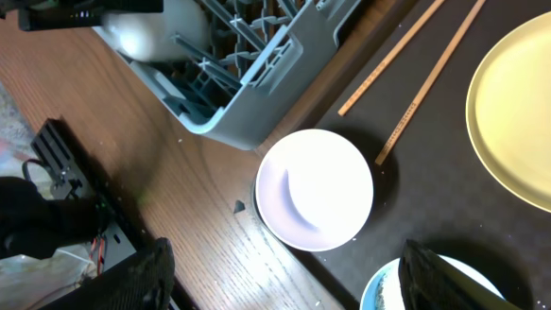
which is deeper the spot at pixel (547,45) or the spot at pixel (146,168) the spot at pixel (146,168)
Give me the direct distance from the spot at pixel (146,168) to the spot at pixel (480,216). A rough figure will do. 42 centimetres
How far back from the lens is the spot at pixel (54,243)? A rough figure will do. 37 centimetres
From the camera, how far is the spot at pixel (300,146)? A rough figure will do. 33 centimetres
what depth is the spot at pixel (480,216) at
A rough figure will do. 29 centimetres
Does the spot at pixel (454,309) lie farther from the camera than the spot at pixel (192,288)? nope
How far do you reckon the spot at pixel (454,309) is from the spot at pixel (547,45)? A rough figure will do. 32 centimetres
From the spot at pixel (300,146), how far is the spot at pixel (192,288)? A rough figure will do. 24 centimetres
